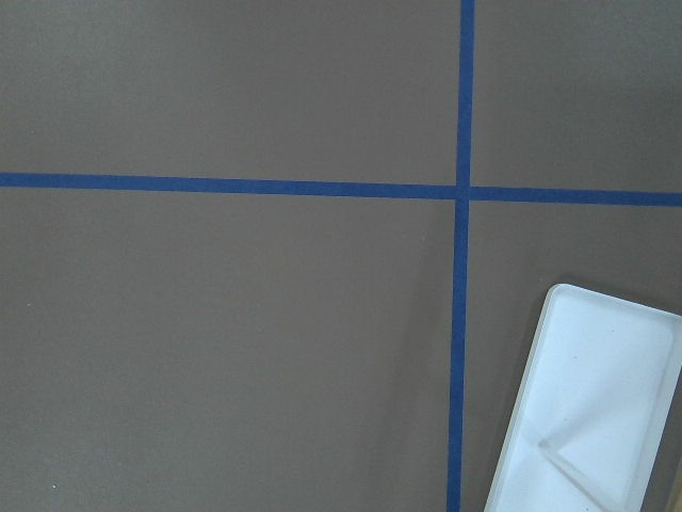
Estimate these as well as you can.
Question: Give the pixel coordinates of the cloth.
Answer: This photo doesn't show any cloth.

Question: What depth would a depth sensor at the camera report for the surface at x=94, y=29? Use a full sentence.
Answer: Along the camera's viewing axis, the surface at x=94, y=29 is 349 mm out.

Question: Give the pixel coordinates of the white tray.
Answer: x=596, y=406

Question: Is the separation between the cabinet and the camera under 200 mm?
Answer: There isn't a cabinet in this view.

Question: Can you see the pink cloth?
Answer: No.

